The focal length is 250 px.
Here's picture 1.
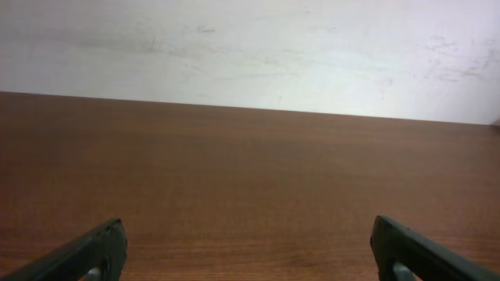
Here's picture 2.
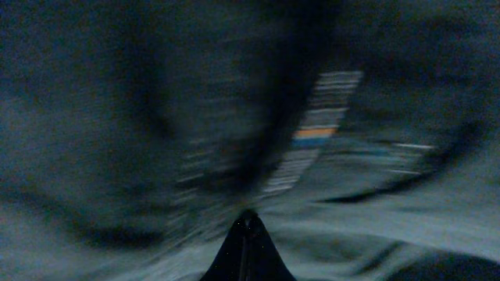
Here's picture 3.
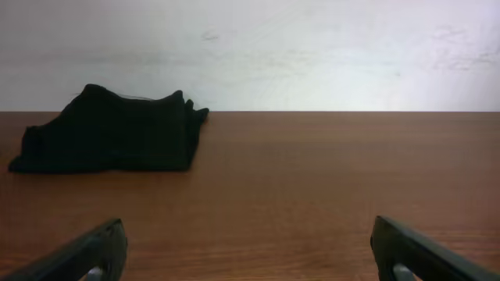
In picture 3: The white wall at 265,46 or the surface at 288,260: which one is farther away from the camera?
The white wall at 265,46.
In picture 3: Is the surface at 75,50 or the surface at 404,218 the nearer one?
The surface at 404,218.
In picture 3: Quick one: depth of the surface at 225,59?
56.8 cm.
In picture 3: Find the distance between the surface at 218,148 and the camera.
47.7 cm.
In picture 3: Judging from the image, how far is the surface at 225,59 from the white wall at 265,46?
9.4 cm.
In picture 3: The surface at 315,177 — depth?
41.1 cm.
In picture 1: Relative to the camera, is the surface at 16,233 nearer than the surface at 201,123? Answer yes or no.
Yes.
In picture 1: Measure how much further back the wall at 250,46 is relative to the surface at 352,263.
27.6 cm.
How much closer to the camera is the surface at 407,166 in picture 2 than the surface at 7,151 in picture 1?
27.9 cm.
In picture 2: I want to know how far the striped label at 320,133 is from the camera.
9.4 cm.
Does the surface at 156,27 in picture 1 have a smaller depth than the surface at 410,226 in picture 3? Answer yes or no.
No.
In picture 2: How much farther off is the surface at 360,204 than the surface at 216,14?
6.3 cm.
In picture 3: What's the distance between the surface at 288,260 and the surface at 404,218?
17.7 cm.
